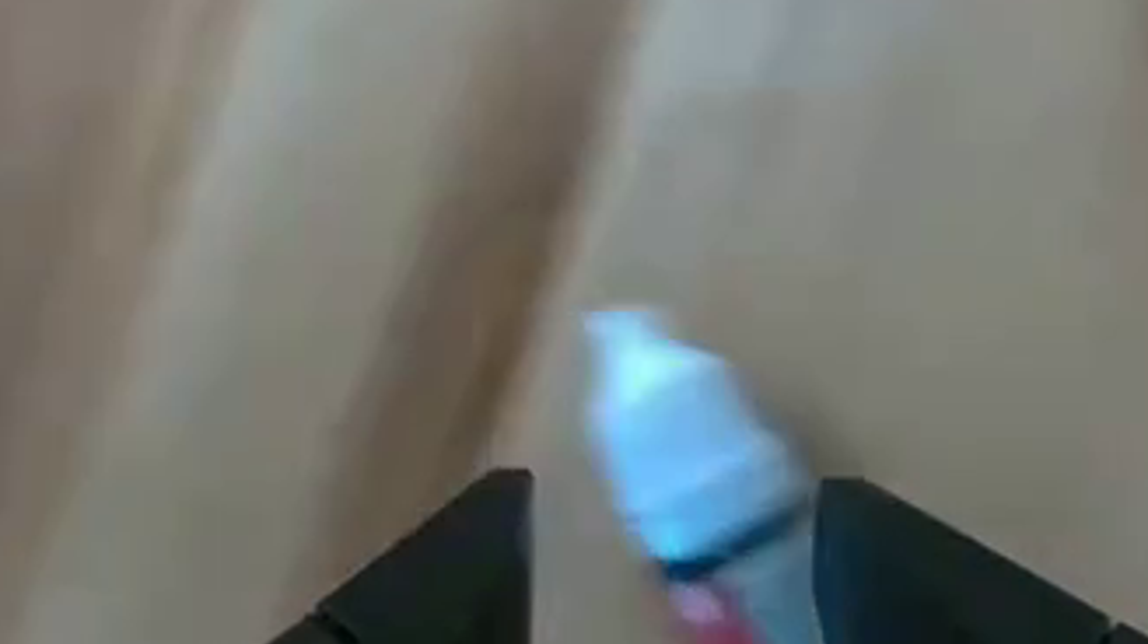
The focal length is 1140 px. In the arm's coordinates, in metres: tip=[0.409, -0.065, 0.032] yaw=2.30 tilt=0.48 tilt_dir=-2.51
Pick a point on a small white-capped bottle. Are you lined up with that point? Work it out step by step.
Small white-capped bottle: at (712, 484)
Where the gripper would land: (685, 531)
Gap right in the picture: about 0.003 m
Gap up in the picture: about 0.005 m
Picture right, in the arm's axes = (cos(yaw), sin(yaw)) = (cos(2.30), sin(2.30)) = (-0.666, 0.746)
Picture up, in the arm's axes = (-sin(yaw), cos(yaw)) = (-0.746, -0.666)
Move = gap right * picture right + gap up * picture up = 0.003 * (-0.666, 0.746) + 0.005 * (-0.746, -0.666) = (-0.006, -0.001) m
Target = tip + move = (0.409, -0.065) + (-0.006, -0.001) = (0.403, -0.066) m
Length of the move = sqrt((-0.006)^2 + (-0.001)^2) = 0.006 m
Lined up (within 0.02 m)? 0.006 < 0.02, so yes
